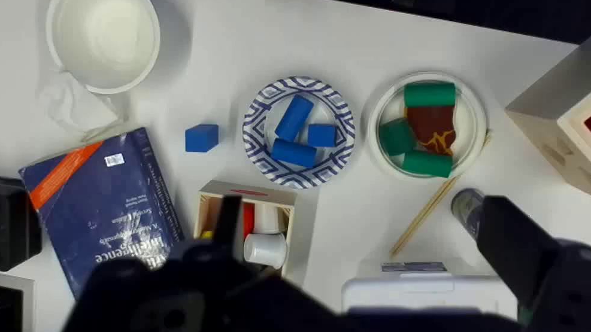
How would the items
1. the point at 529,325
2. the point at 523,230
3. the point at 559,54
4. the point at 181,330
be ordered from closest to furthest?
the point at 529,325 < the point at 181,330 < the point at 523,230 < the point at 559,54

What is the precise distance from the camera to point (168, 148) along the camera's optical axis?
2.167ft

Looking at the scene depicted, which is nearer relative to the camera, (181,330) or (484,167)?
(181,330)

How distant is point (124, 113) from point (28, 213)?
8.72 inches

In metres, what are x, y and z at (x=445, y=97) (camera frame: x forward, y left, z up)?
(0.595, -0.200, 0.092)

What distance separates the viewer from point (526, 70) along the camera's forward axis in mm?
603

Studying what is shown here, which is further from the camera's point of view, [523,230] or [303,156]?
[303,156]

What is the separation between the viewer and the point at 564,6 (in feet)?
4.06

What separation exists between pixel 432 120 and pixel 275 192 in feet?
0.81

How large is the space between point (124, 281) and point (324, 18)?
1.841 ft

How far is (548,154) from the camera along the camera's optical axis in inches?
23.72

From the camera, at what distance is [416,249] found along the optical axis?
26.38 inches

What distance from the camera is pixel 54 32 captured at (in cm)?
56.7

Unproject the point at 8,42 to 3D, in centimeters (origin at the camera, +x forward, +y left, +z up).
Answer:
(63.2, 42.5, 18.3)

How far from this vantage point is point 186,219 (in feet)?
2.24

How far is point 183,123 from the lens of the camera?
651 mm

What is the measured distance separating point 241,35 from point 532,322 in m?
0.59

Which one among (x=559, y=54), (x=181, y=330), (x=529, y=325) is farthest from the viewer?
(x=559, y=54)

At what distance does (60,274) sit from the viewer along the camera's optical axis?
0.71m

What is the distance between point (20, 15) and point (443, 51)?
1.989 feet

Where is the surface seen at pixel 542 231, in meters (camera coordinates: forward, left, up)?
(0.133, -0.072, -0.019)

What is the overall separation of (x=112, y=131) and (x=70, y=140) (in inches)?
2.75
